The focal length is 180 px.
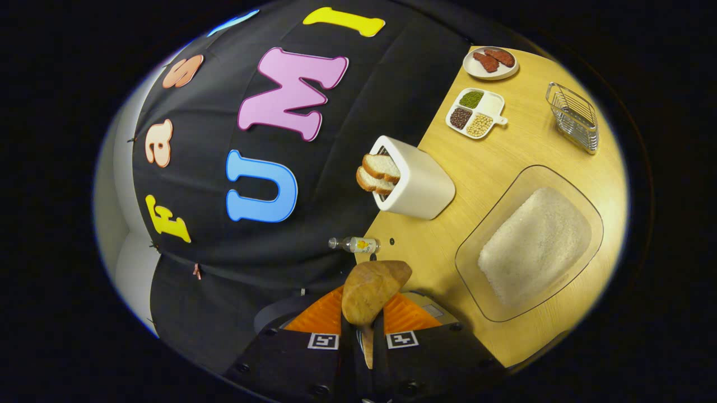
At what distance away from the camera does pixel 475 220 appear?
0.331 meters

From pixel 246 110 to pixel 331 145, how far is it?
355 millimetres

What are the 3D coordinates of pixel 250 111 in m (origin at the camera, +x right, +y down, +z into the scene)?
(-0.373, -0.365, 0.439)

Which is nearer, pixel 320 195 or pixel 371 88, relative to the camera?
pixel 371 88

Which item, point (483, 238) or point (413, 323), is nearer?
point (413, 323)

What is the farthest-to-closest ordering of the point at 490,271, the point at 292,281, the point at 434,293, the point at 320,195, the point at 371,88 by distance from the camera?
the point at 292,281
the point at 320,195
the point at 371,88
the point at 434,293
the point at 490,271

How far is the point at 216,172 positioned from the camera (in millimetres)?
527

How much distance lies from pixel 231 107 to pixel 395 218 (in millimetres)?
766

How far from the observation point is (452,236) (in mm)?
381

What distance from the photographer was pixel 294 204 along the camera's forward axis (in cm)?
68.1

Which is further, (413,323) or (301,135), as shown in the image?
(301,135)

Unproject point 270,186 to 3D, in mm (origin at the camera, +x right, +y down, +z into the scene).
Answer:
(-339, -84, 615)

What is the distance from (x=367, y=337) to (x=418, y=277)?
43.2 cm

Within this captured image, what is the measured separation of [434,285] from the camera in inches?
15.26

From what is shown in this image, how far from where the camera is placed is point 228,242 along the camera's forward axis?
77.9cm

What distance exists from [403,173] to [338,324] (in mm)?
314

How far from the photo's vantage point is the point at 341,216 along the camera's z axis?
0.775 metres

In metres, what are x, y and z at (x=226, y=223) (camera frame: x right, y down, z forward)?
(-0.642, 0.092, 0.675)

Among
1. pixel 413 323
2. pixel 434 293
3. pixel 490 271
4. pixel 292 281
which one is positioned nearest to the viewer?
pixel 413 323

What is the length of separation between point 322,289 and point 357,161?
0.963 m

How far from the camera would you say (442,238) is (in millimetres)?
411

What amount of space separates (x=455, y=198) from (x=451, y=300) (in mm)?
283

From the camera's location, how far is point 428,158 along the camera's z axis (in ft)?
1.478
